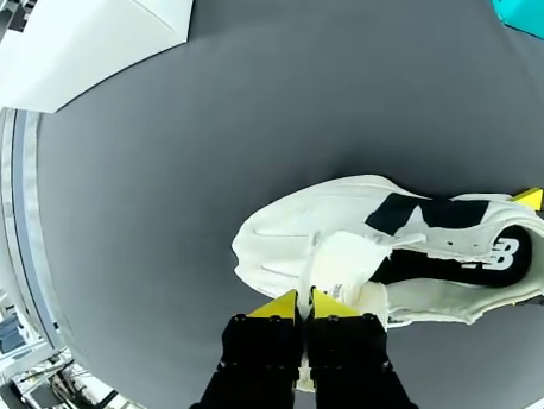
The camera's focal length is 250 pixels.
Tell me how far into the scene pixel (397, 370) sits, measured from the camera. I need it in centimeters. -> Roughly 22.8 centimeters
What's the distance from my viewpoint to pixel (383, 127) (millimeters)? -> Roughly 206 millimeters
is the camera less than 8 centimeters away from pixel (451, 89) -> No
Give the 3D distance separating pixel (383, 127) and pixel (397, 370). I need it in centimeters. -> Roughly 28.0 centimeters
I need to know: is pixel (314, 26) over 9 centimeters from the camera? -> Yes
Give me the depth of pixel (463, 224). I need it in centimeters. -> Roughly 13.2 centimeters
